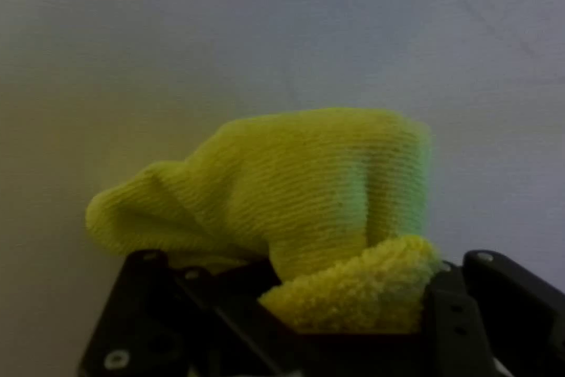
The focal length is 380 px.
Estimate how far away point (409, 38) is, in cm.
16.6
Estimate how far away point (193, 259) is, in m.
0.144
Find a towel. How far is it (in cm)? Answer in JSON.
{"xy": [296, 191], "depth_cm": 11.9}
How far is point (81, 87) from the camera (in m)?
0.163
